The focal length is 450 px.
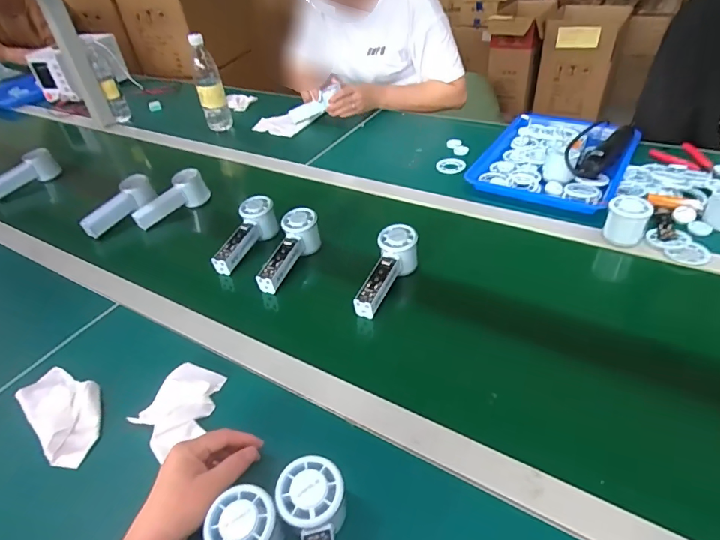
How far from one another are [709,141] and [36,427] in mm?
1241

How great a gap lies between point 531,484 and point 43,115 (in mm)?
2244

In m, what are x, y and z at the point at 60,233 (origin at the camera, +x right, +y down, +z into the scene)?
(-0.815, -0.099, 1.231)

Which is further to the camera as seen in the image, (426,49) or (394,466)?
(426,49)

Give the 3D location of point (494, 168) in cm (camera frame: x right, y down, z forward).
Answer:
(26.7, -20.1, 89.7)

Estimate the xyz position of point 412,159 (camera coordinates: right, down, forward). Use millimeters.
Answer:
(116, -242, 991)

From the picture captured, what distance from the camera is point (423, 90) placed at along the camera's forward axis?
3.859 feet

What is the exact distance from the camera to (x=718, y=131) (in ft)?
2.994

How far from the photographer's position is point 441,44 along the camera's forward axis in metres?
1.138

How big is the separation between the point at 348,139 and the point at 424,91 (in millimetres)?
249

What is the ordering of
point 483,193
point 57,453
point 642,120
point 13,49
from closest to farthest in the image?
point 57,453 → point 483,193 → point 642,120 → point 13,49

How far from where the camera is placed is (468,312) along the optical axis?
0.841 metres

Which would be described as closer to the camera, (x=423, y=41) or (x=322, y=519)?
(x=322, y=519)

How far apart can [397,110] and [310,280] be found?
621 millimetres

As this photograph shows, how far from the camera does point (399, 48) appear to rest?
116.7 cm

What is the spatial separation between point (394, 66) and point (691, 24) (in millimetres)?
634

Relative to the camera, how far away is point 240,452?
1.440ft

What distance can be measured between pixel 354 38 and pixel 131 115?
0.711 m

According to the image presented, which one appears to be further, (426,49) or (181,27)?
(181,27)

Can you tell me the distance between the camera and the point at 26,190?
1087 millimetres

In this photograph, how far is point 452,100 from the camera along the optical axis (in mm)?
1201

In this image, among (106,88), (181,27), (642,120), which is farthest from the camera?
(181,27)

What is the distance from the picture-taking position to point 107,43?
1.577 meters
